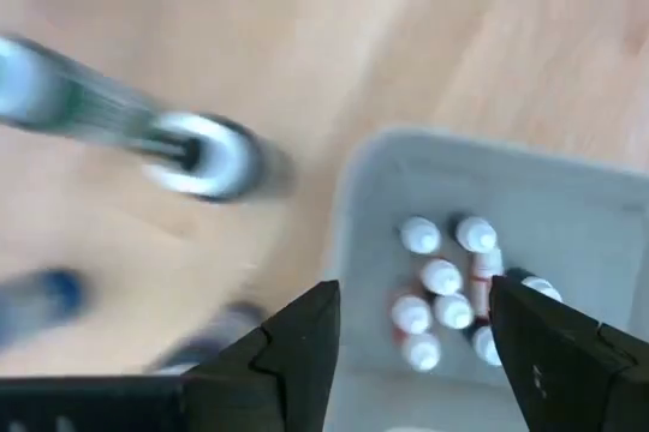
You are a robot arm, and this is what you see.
Prompt: If you stood behind the lens, would the small blue-capped bottle at pixel (37,300) be on your right compared to the white cap at pixel (440,277)?
Response: No.

Prompt: Which is horizontally closer to the left edge of the image, the white cap at pixel (440,277) or the small blue-capped bottle at pixel (37,300)?
Response: The small blue-capped bottle.

